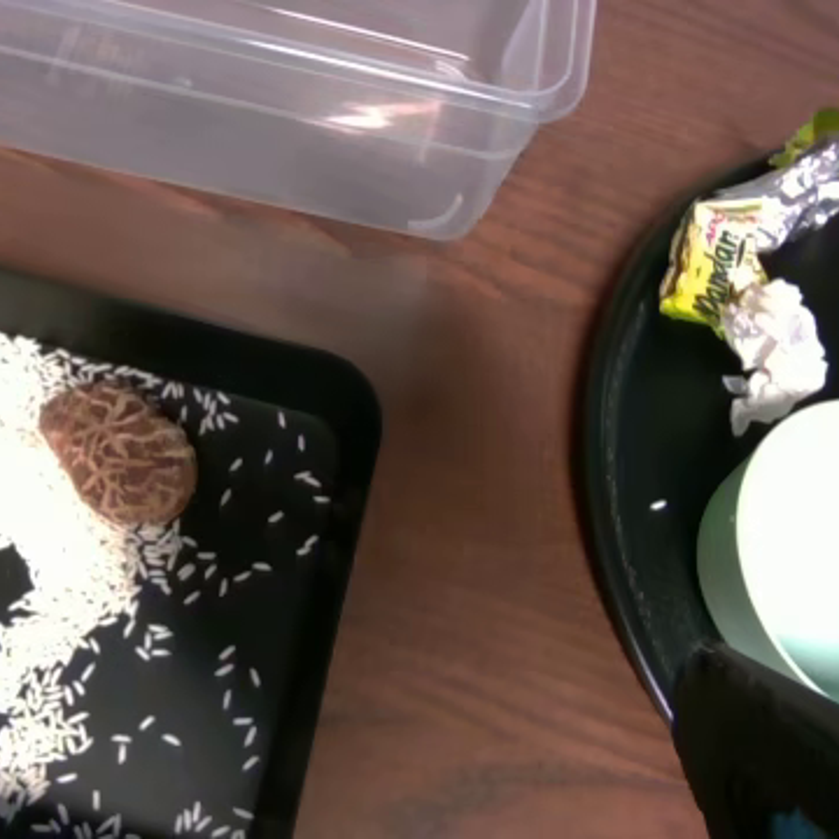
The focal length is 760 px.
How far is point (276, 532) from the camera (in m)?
0.29
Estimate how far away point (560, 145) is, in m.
0.37
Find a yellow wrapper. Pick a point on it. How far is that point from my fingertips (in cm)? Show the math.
Where the fingertips would meet: pixel (312, 688), depth ≈ 9.5 cm
Yellow wrapper: pixel (716, 269), depth ≈ 32.3 cm
Ahead = object depth − fingertip depth = 32.3 − 9.5 = 22.8 cm
Right of the fingertips ≈ 17.1 cm
Down from the fingertips ≈ -9.9 cm
Total distance = √(ahead² + right² + down²) = √(22.8² + 17.1² + (-9.9)²) = 30.2 cm
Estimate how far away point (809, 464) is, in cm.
29.9
